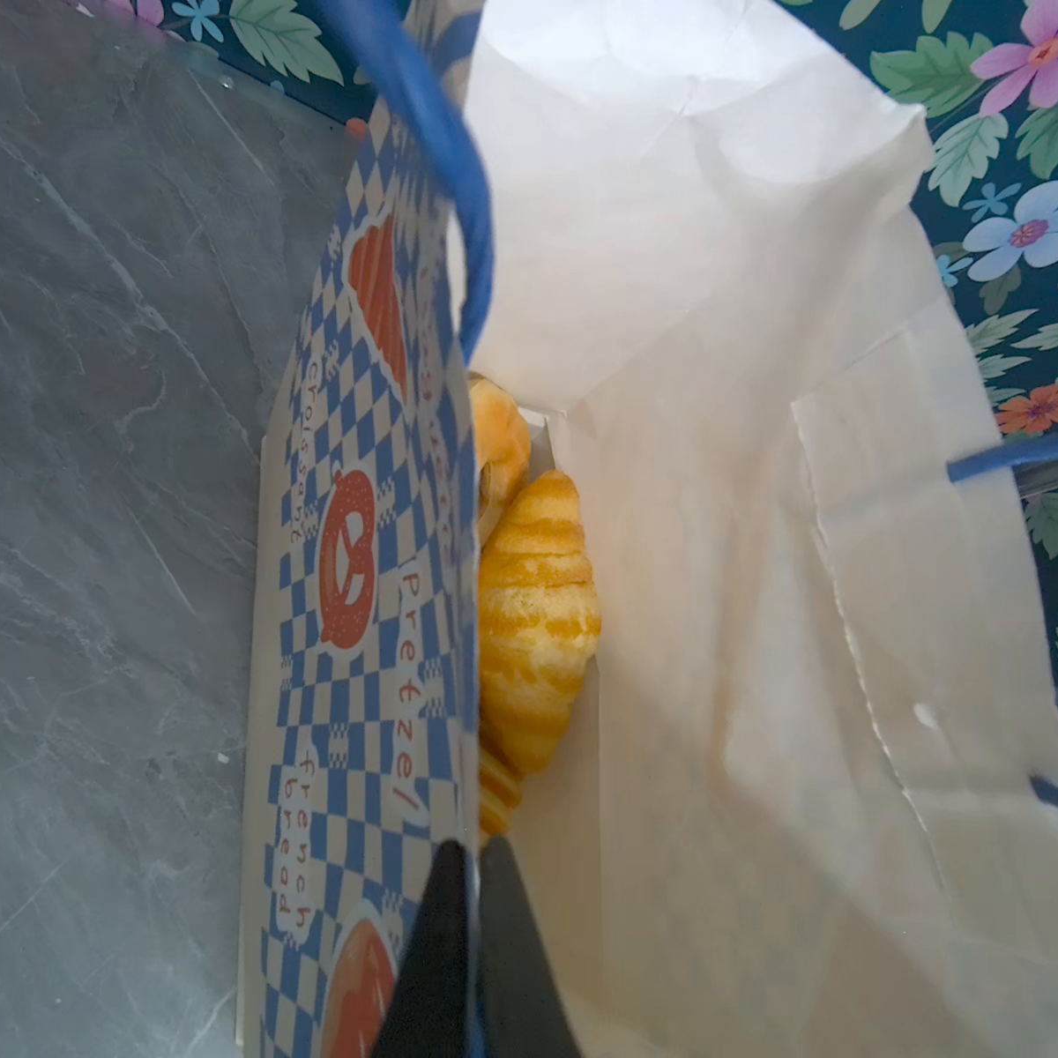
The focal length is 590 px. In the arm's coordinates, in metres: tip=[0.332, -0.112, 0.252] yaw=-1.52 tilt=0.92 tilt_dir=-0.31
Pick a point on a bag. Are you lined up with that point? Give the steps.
Bag: at (710, 317)
Where the gripper would land if lowered vertically: (422, 856)
Error right in the picture ≈ 0.113 m
Error up in the picture ≈ 0.168 m
Picture right, in the arm's axes = (cos(yaw), sin(yaw)) = (cos(-1.52), sin(-1.52)) = (0.051, -0.999)
Picture up, in the arm's axes = (-sin(yaw), cos(yaw)) = (0.999, 0.051)
Move = error right * picture right + error up * picture up = 0.113 * (0.051, -0.999) + 0.168 * (0.999, 0.051) = (0.174, -0.104) m
Target = tip + move = (0.332, -0.112) + (0.174, -0.104) = (0.506, -0.216) m
Length of the move = sqrt(0.174^2 + (-0.104)^2) = 0.203 m
Lined up (within 0.02 m)? 0.203 >= 0.02, so no
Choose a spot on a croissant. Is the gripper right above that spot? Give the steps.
Croissant: at (540, 607)
Where the gripper would land if lowered vertically: (422, 856)
Error right in the picture ≈ 0.094 m
Error up in the picture ≈ 0.084 m
Picture right, in the arm's axes = (cos(yaw), sin(yaw)) = (cos(-1.52), sin(-1.52)) = (0.051, -0.999)
Picture up, in the arm's axes = (-sin(yaw), cos(yaw)) = (0.999, 0.051)
Move = error right * picture right + error up * picture up = 0.094 * (0.051, -0.999) + 0.084 * (0.999, 0.051) = (0.089, -0.090) m
Target = tip + move = (0.332, -0.112) + (0.089, -0.090) = (0.421, -0.202) m
Length of the move = sqrt(0.089^2 + (-0.090)^2) = 0.127 m
Lined up (within 0.02 m)? 0.127 >= 0.02, so no
